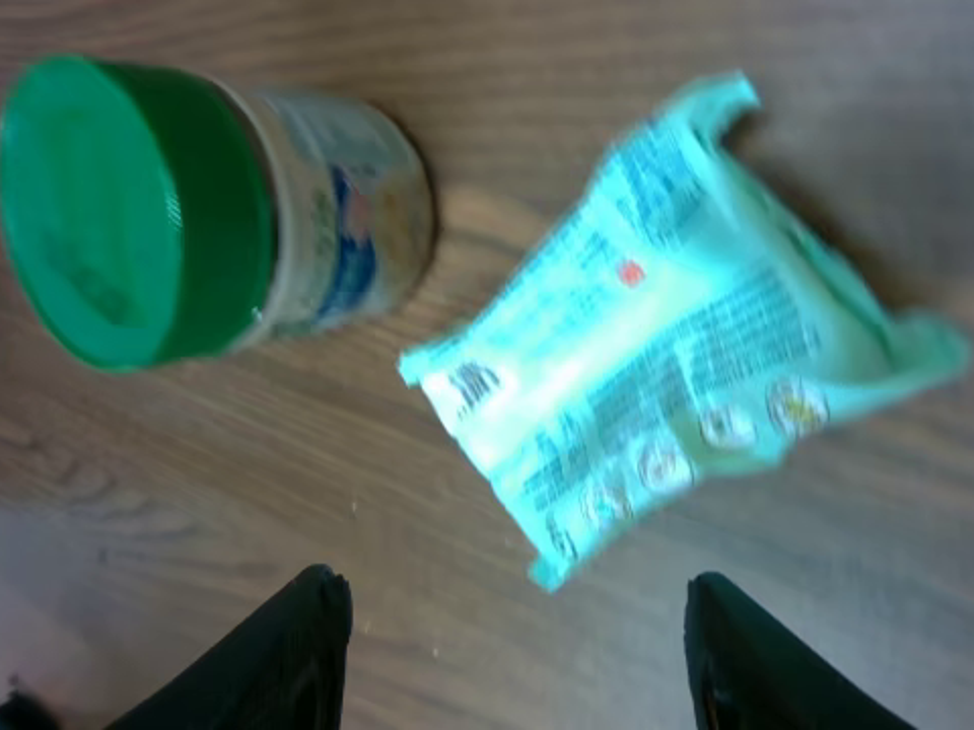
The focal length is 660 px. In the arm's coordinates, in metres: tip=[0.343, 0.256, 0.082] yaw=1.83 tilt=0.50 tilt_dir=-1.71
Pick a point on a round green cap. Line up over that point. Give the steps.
Round green cap: pixel (134, 199)
Going straight down, the gripper lands at: (659, 457)
Error right in the picture ~ -0.094 m
Error up in the picture ~ 0.057 m
Picture right, in the arm's axes = (cos(yaw), sin(yaw)) = (cos(1.83), sin(1.83)) = (-0.256, 0.967)
Picture up, in the arm's axes = (-sin(yaw), cos(yaw)) = (-0.967, -0.256)
Move = error right * picture right + error up * picture up = -0.094 * (-0.256, 0.967) + 0.057 * (-0.967, -0.256) = (-0.031, -0.105) m
New position = tip + move = (0.343, 0.256) + (-0.031, -0.105) = (0.312, 0.151) m
Length of the move = sqrt((-0.031)**2 + (-0.105)**2) = 0.109 m
Lined up before moving (within 0.02 m)? 0.109 >= 0.02, so no
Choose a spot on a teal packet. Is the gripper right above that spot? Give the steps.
Teal packet: pixel (684, 337)
Going straight down, the gripper lands at: (659, 457)
Error right in the picture ~ 0.005 m
Error up in the picture ~ 0.029 m
Picture right, in the arm's axes = (cos(yaw), sin(yaw)) = (cos(1.83), sin(1.83)) = (-0.256, 0.967)
Picture up, in the arm's axes = (-sin(yaw), cos(yaw)) = (-0.967, -0.256)
Move = error right * picture right + error up * picture up = 0.005 * (-0.256, 0.967) + 0.029 * (-0.967, -0.256) = (-0.029, -0.003) m
New position = tip + move = (0.343, 0.256) + (-0.029, -0.003) = (0.314, 0.253) m
Length of the move = sqrt((-0.029)**2 + (-0.003)**2) = 0.029 m
Lined up (within 0.02 m)? 0.029 >= 0.02, so no
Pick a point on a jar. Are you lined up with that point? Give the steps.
Jar: pixel (216, 209)
Going straight down, the gripper lands at: (659, 457)
Error right in the picture ~ -0.081 m
Error up in the picture ~ 0.055 m
Picture right, in the arm's axes = (cos(yaw), sin(yaw)) = (cos(1.83), sin(1.83)) = (-0.256, 0.967)
Picture up, in the arm's axes = (-sin(yaw), cos(yaw)) = (-0.967, -0.256)
Move = error right * picture right + error up * picture up = -0.081 * (-0.256, 0.967) + 0.055 * (-0.967, -0.256) = (-0.032, -0.092) m
New position = tip + move = (0.343, 0.256) + (-0.032, -0.092) = (0.311, 0.164) m
Length of the move = sqrt((-0.032)**2 + (-0.092)**2) = 0.097 m
Lined up (within 0.02 m)? 0.097 >= 0.02, so no
